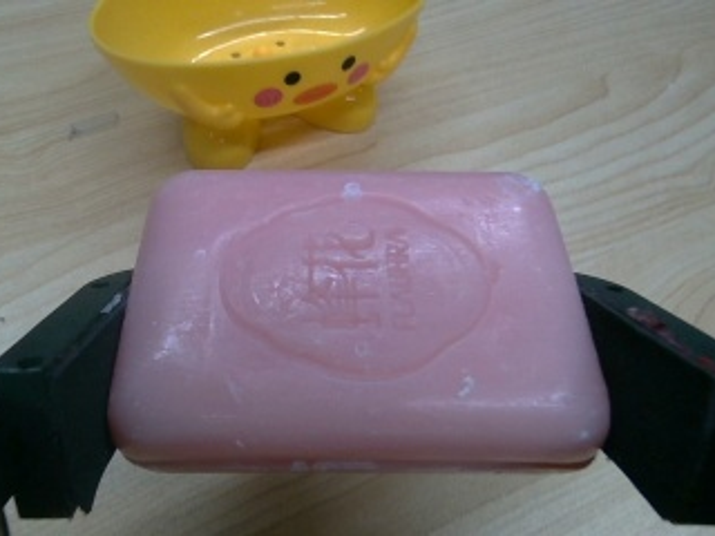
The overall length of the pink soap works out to 7.3 centimetres.
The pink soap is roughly 5.0 centimetres across.
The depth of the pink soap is 7.6 centimetres.
